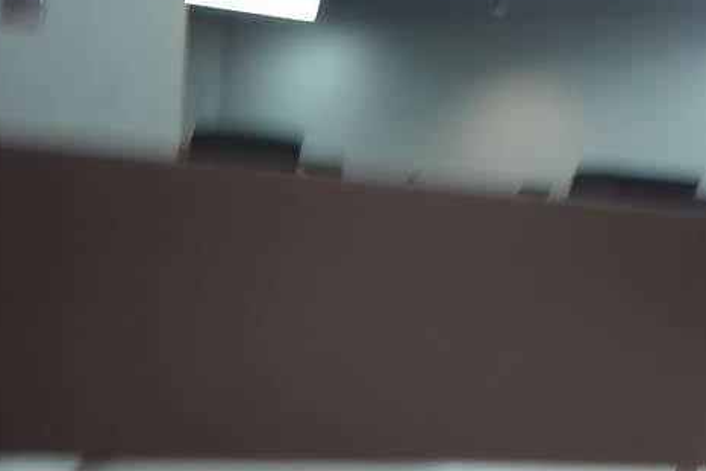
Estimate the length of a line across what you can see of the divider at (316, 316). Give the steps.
True size ≈ 30.4 cm
Edges: (304, 458), (329, 182)
Apparent size = √((329 - 304)² + (458 - 182)²) = 277 px
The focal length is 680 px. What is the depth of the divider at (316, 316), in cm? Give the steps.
Depth = focal length × true size / apparent size = 680 × 30.4 / 277 = 74.6 cm
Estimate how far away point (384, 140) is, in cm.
298.7
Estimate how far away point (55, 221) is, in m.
0.652
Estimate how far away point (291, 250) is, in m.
0.685
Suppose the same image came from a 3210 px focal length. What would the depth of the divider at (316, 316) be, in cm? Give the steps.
Depth = focal length × true size / apparent size = 3210 × 30.4 / 277 = 352.3 cm
